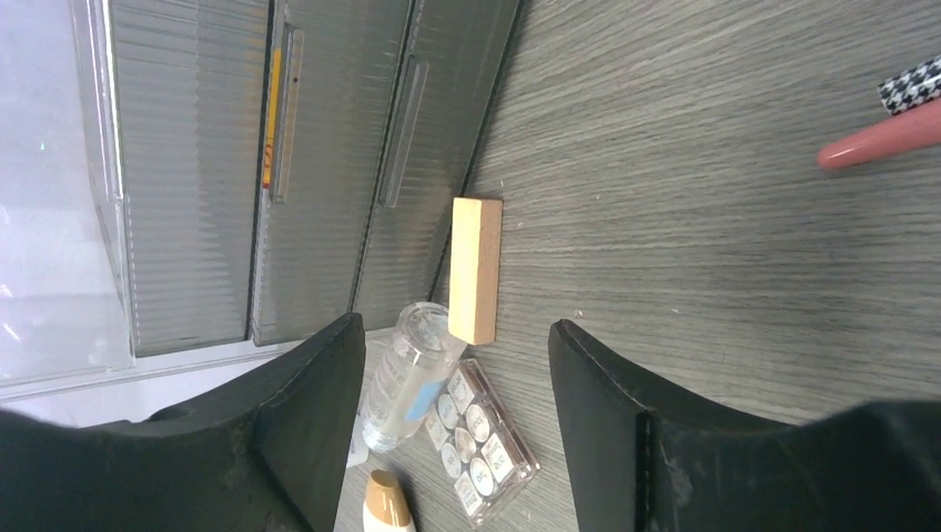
[request] How far forward along the approach axis does the brush handle near (903, 133) sit relative to the gripper's fingertips?
[reply] ~0.016 m
[request] How far left or right of the fingertips is the brush handle near (903, 133)?
[reply] right 0.108 m
